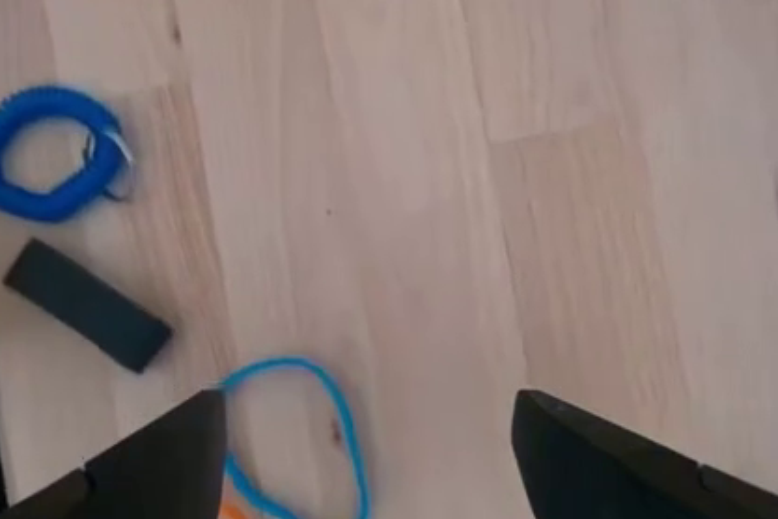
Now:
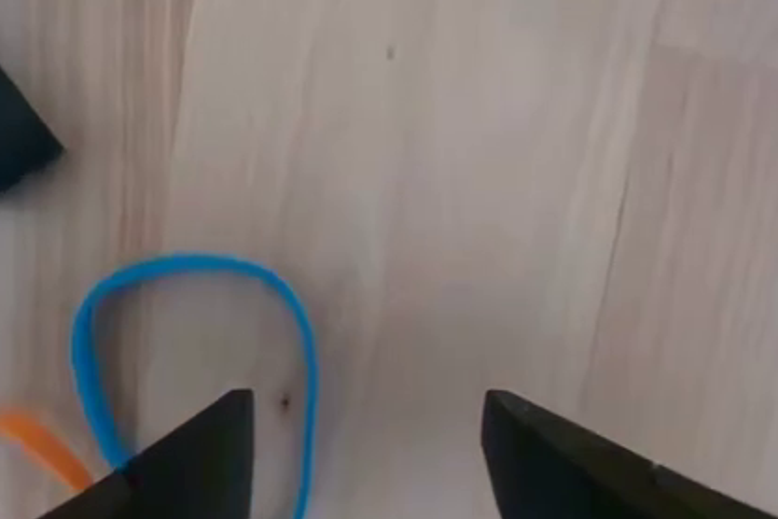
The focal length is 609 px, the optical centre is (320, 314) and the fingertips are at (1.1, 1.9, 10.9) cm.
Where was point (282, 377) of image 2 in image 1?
[328, 423]
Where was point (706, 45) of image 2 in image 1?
[525, 130]
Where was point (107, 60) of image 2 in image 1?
[179, 268]
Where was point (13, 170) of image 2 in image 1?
[153, 349]
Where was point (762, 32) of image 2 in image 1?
[559, 104]
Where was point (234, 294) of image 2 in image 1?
[285, 380]
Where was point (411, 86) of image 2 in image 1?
[349, 225]
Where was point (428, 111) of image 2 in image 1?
[363, 235]
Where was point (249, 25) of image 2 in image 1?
[247, 224]
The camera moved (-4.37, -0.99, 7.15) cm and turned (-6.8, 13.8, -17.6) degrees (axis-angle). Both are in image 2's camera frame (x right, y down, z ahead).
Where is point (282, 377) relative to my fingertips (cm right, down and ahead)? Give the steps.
In image 1: (328, 423)
Lens distortion: small
Corrected for the turn = (328, 423) rotated by (6.8, -13.8, 17.6) degrees = (159, 327)
Shift in x = 159 − 282 = -123 px
Pixels from centre = 159 − 320 = -161 px
Depth = (focal length × move right − pixels from centre × move ahead) / shift = (609 × (-4.37) − (-161) × 7.15) / (-123) = (-2661.33 − (-1151.15)) / (-123) = -1510.18 / (-123) = 12.3 cm
Right of the camera = (x − centre x) × depth / focal length = (282 − 320) × 12.3 / 609 = -0.8 cm
Down from the camera = (y − centre y) × depth / focal length = (377 − 314) × 12.3 / 609 = 1.3 cm
Offset = (right, down, depth) − fingertips = (-0.8, 1.3, 12.3) − (1.1, 1.9, 10.9) = (-1.9, -0.6, 1.4) cm
Would closing now pinch that exact spot? maybe
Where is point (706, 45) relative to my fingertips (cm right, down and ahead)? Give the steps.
In image 1: (525, 130)
Lens distortion: small
Corrected for the turn = (525, 130) rotated by (6.8, -13.8, 17.6) degrees = (433, 111)
Shift in x = 433 − 706 = -273 px
Pixels from centre = 433 − 320 = 113 px
Depth = (focal length × move right − pixels from centre × move ahead) / shift = (609 × (-4.37) − 113 × 7.15) / (-273) = (-2661.33 − 807.95) / (-273) = -3469.28 / (-273) = 12.7 cm
Right of the camera ≈ 8.2 cm
Down from the camera ≈ -5.7 cm
Offset = (right, down, depth) − fingertips = (8.2, -5.7, 12.7) − (1.1, 1.9, 10.9) = (7.1, -7.6, 1.8) cm
Would closing now pinch that exact spot? no
